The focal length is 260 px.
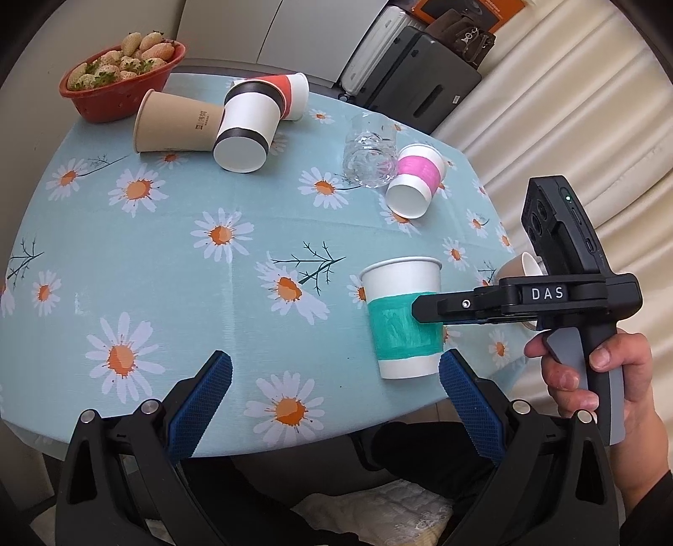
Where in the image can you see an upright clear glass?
[370, 153]

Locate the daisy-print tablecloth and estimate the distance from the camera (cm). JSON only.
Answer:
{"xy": [176, 252], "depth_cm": 18.6}

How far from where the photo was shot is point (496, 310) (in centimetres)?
13.3

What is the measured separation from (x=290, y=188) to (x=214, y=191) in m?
0.08

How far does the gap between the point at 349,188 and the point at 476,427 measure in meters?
0.29

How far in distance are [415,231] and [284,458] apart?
0.55 metres

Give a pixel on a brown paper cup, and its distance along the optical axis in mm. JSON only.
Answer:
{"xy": [176, 122], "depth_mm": 177}

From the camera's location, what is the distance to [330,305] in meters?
0.23

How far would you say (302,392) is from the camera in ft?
0.62

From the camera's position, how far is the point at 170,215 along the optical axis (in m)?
0.19

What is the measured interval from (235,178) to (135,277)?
140 mm

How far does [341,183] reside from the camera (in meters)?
0.30

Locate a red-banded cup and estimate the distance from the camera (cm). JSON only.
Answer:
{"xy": [290, 97], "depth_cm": 25.9}

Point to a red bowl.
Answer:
(104, 101)

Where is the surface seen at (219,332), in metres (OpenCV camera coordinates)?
(-0.089, 0.039, 0.179)

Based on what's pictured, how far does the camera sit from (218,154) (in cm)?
21.3

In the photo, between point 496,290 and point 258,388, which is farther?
point 258,388

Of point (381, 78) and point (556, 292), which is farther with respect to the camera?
point (381, 78)

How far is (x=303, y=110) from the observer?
28.1cm

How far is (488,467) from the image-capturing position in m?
0.26

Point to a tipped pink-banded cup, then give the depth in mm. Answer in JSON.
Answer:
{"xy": [414, 180], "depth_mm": 284}

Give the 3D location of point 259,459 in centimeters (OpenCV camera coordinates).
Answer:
(-17.7, 40.6, 46.9)

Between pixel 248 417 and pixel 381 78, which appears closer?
pixel 248 417
